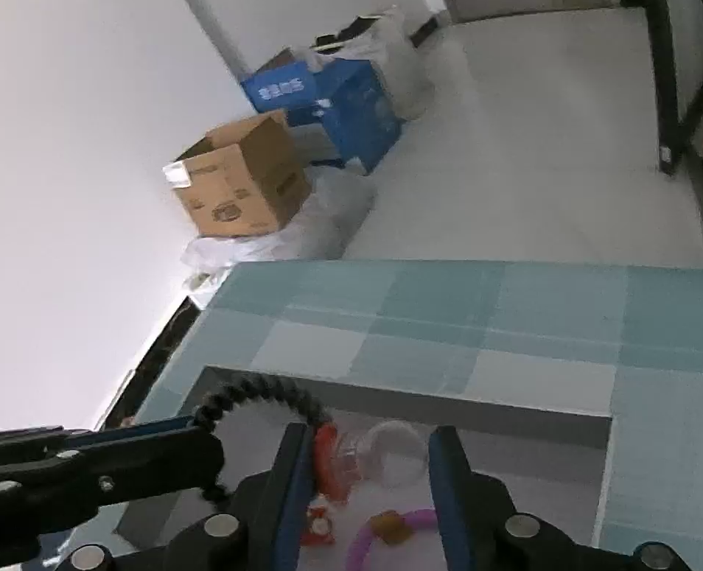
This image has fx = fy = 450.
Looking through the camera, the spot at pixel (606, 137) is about 953mm away.
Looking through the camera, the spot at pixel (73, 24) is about 779mm away.
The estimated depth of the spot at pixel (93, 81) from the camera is 855mm.
